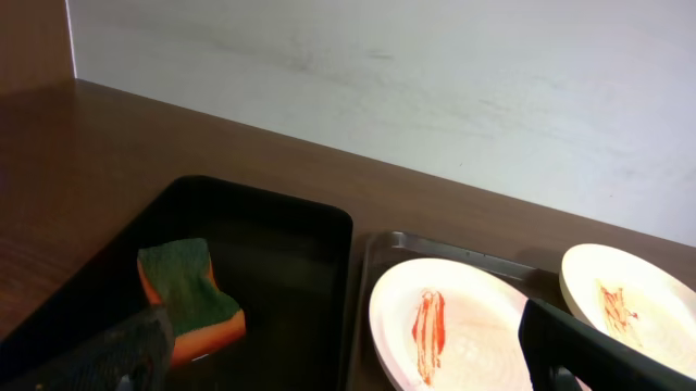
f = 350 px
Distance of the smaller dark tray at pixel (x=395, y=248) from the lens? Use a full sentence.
In camera coordinates, the smaller dark tray at pixel (x=395, y=248) has a depth of 41.2cm.
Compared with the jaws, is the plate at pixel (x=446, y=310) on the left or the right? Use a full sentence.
The lateral correction needed for the plate at pixel (x=446, y=310) is to the right.
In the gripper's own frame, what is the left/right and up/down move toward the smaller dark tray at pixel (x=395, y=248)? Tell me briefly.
Move the gripper 5.4cm to the right and 16.3cm down.
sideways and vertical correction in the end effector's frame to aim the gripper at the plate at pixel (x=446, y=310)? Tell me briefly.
It's 9.6cm to the right and 18.1cm down.
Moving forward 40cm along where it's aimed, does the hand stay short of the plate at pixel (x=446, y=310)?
Nope.
